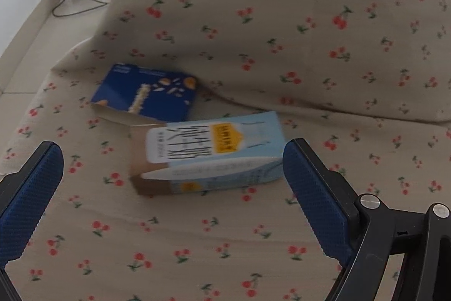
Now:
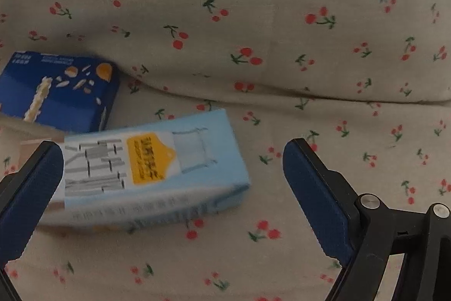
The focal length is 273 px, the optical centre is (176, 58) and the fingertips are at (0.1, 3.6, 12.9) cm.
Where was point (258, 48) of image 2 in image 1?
[299, 72]
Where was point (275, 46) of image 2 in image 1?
[310, 71]
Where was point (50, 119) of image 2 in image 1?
[150, 112]
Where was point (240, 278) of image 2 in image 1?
[279, 230]
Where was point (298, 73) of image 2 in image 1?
[324, 91]
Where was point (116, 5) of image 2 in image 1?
[209, 38]
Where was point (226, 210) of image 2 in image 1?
[271, 182]
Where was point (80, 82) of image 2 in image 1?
[172, 89]
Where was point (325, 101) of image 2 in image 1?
[343, 114]
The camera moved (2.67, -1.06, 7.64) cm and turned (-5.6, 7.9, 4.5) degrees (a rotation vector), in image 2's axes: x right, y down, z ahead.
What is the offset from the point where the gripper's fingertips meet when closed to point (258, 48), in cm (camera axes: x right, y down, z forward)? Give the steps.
In image 1: (299, 72)
Lens distortion: too large to triangulate
Depth ≈ 14.0 cm
Right of the camera ≈ 4.4 cm
Down from the camera ≈ -0.5 cm
From the fingertips = (right, down, depth) - fingertips = (4.4, -0.5, 14.0) - (0.1, 3.6, 12.9) = (4.3, -4.1, 1.1) cm
Is that point where the fingertips would close? no
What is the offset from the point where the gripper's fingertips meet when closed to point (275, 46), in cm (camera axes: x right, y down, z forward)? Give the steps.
In image 1: (310, 71)
Lens distortion: too large to triangulate
Depth ≈ 13.8 cm
Right of the camera ≈ 5.3 cm
Down from the camera ≈ -0.6 cm
From the fingertips = (right, down, depth) - fingertips = (5.3, -0.6, 13.8) - (0.1, 3.6, 12.9) = (5.2, -4.2, 0.9) cm
Is that point where the fingertips would close? no
